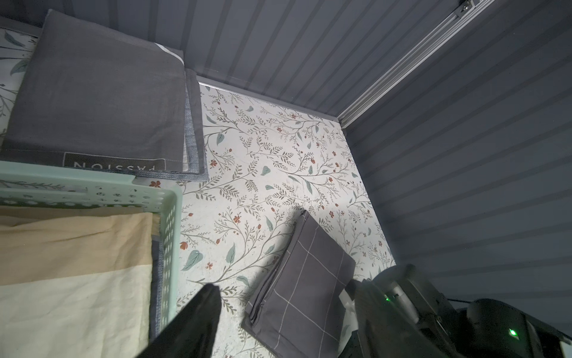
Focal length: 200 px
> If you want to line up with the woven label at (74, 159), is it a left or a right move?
left
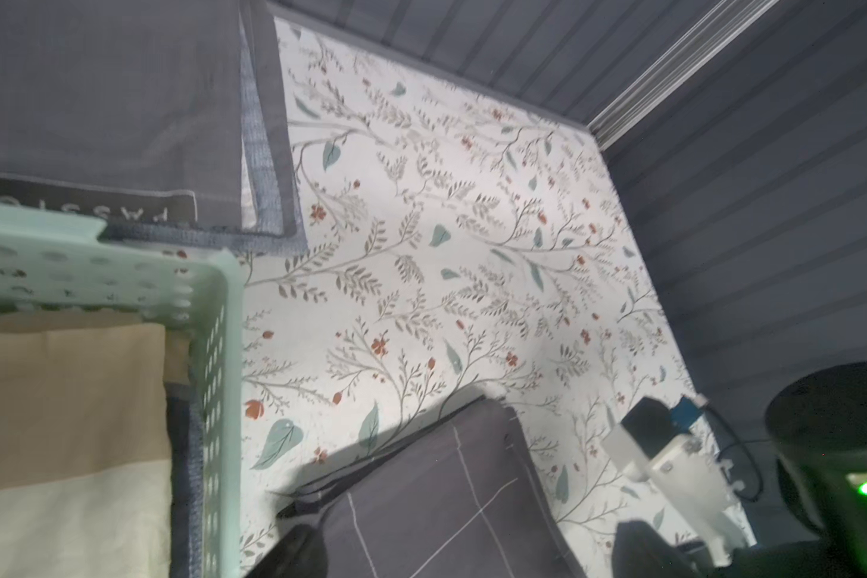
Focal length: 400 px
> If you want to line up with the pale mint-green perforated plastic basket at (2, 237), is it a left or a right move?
left
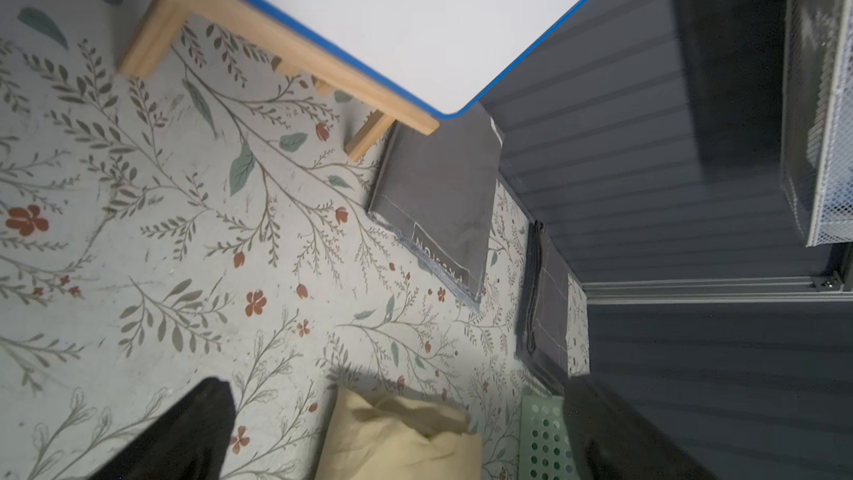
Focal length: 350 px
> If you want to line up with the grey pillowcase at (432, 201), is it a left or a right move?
right
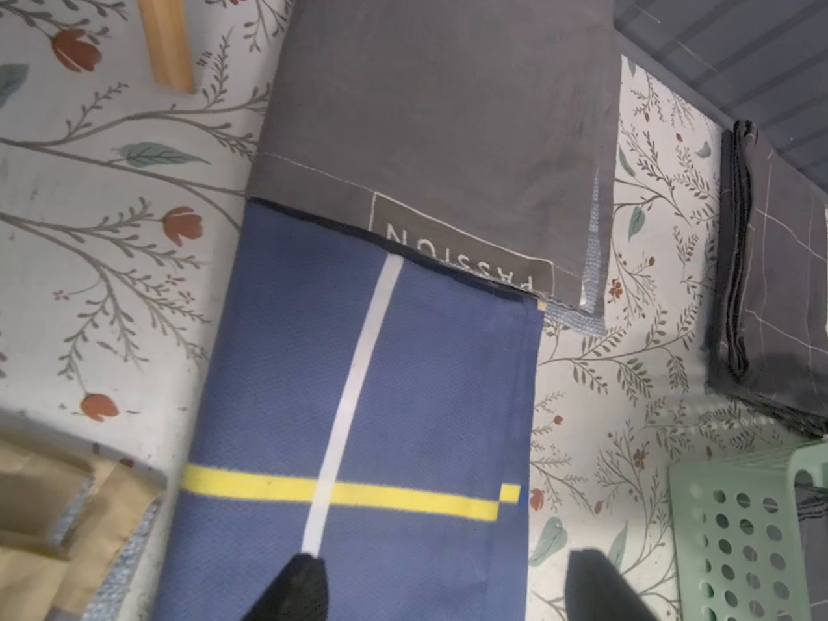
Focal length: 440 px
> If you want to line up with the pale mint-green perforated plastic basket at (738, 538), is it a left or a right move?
right
